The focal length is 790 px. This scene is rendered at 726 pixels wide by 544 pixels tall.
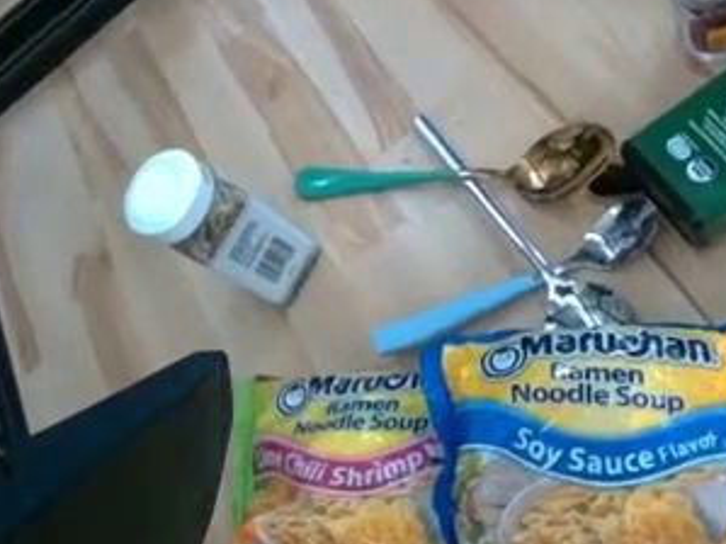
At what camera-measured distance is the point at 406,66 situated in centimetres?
48.4

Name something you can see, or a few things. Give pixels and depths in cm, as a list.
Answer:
- spice jar (217, 224): 39.4 cm

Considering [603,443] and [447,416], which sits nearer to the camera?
[603,443]

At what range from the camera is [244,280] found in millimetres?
425

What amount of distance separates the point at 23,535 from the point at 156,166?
0.34m

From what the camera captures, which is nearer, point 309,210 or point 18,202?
point 309,210

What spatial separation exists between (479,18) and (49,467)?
44.2 centimetres

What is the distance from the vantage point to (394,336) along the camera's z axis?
1.325 ft

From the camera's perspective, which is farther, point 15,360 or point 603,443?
point 15,360

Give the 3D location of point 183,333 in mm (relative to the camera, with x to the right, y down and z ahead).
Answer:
(-106, 37, 490)

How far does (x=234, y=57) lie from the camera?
22.09 inches

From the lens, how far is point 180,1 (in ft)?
2.01

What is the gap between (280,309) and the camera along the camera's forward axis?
46.1 centimetres

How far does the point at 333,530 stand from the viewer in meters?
0.34

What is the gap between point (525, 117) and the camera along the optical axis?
430mm

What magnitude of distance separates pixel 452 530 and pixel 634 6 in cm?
29.7

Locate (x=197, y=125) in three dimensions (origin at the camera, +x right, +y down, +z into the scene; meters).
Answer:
(-0.111, -0.100, 0.552)

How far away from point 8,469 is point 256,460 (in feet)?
1.06
